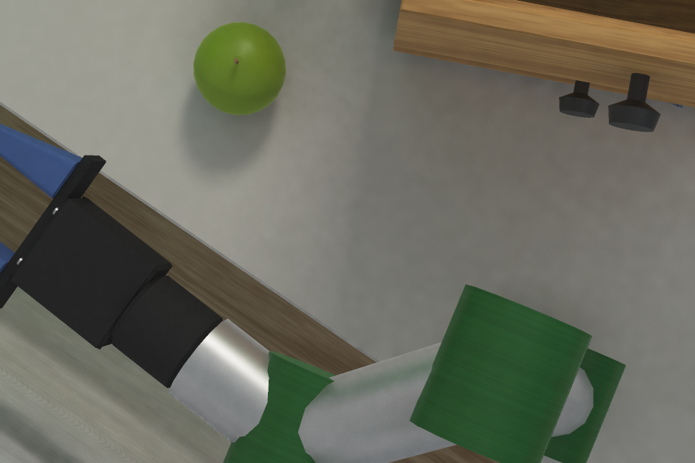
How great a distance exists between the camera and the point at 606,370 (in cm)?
98.7

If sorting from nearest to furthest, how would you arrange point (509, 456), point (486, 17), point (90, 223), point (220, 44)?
point (509, 456) → point (486, 17) → point (90, 223) → point (220, 44)

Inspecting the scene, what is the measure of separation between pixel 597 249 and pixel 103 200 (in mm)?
827

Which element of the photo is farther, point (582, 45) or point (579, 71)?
point (579, 71)

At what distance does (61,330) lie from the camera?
1.47 metres

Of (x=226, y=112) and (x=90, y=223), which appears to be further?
(x=226, y=112)

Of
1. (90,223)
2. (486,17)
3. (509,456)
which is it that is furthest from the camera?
(90,223)

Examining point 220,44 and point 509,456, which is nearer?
point 509,456

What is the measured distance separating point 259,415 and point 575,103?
1.200 feet

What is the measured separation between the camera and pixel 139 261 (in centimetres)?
84.3

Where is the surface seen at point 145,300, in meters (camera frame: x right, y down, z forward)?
(-0.106, 0.036, 0.837)

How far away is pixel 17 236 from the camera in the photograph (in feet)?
6.01

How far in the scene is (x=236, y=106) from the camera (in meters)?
1.11

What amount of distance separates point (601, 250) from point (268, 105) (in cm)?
26.2

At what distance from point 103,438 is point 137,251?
0.29m

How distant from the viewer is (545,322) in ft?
2.42

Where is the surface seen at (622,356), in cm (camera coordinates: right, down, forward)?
(19.8, 9.0, 114.4)

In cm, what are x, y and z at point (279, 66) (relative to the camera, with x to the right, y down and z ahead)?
(-4.8, -11.5, 110.7)

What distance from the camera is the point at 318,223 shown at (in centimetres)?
114.8

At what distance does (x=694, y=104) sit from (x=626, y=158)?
0.204 ft

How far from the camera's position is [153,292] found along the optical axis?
0.84 meters

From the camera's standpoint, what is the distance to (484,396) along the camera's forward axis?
28.95 inches

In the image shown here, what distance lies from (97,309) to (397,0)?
0.41 metres
